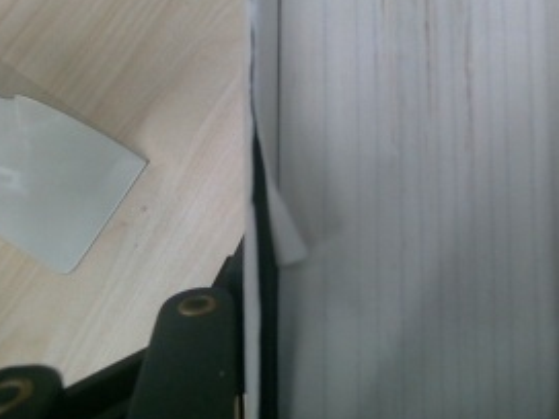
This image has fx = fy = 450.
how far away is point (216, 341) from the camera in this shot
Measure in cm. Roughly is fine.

7 centimetres

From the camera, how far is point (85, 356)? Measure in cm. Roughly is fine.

28 centimetres

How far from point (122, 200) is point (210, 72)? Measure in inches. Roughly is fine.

4 inches

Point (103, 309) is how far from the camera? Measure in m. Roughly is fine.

0.28 metres

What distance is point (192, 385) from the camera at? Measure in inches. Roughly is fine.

2 inches

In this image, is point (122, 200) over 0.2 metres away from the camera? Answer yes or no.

yes

